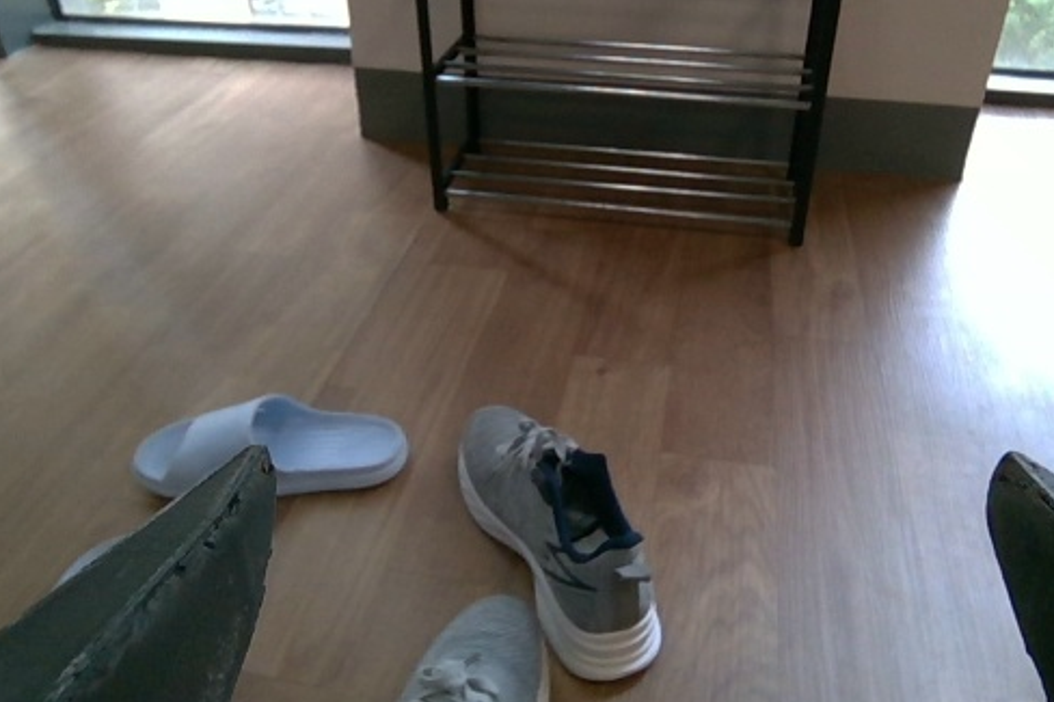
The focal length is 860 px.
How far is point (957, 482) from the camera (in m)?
0.785
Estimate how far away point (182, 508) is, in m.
0.084
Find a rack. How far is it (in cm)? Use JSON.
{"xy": [607, 180], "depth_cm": 130.6}
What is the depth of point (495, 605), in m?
0.628
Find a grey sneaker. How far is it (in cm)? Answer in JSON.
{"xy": [541, 493], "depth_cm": 61.7}
